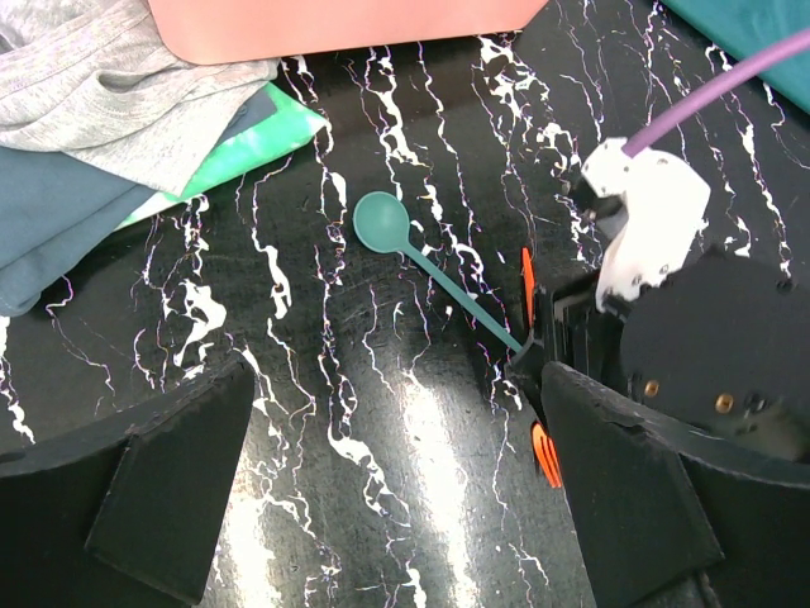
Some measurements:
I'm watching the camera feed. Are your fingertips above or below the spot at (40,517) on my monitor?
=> above
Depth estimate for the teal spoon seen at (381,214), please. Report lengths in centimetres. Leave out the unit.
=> 35.5
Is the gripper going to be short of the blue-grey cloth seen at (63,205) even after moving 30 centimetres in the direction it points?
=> no
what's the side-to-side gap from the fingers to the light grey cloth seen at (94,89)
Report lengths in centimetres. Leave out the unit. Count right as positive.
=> -17.2
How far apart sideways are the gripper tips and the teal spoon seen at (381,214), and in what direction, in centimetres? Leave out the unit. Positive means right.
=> -1.8
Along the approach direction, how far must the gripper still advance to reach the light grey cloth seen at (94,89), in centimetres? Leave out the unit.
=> 18.4
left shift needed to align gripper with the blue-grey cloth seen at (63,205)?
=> yes
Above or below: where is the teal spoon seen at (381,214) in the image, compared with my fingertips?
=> above
